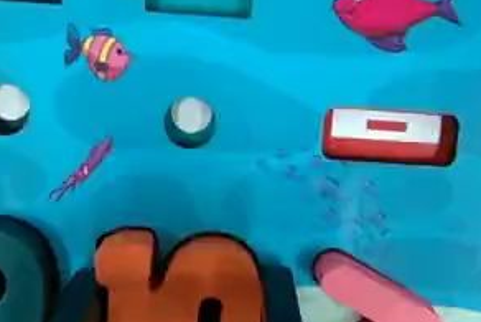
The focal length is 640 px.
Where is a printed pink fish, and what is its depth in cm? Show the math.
Position in the image: (106, 53)
Edge pixels: (67, 49), (130, 57)
Span in the image = √((130 - 67)² + (57 - 49)²) = 64 px
Actual span ≈ 1.5 cm
Distance = focal length · actual span / span in the image = 640 · 1.5 / 64 = 15.0 cm
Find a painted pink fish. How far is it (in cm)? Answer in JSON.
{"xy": [379, 10], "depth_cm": 15.5}
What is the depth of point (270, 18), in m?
0.15
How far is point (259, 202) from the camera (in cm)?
15.9
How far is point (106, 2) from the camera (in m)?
0.15
